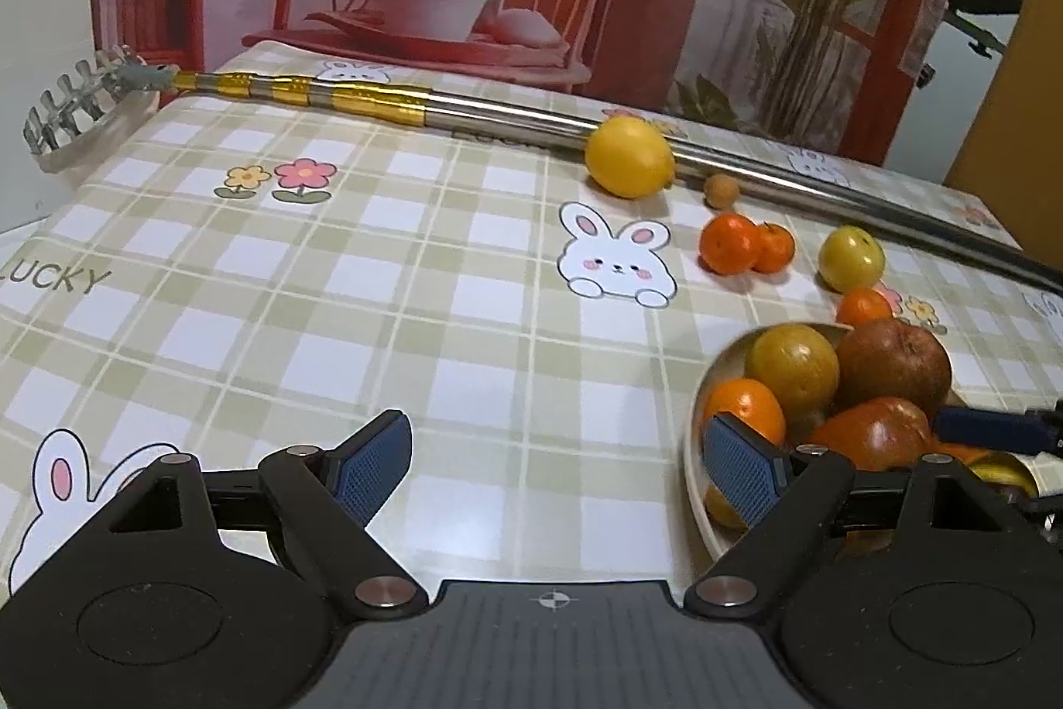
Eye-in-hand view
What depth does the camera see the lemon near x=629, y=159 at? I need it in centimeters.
~37.0 cm
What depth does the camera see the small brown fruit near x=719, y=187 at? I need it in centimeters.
~40.5 cm
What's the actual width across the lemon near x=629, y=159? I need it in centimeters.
~5.5 cm
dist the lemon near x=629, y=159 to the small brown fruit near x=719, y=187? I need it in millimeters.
~80 mm
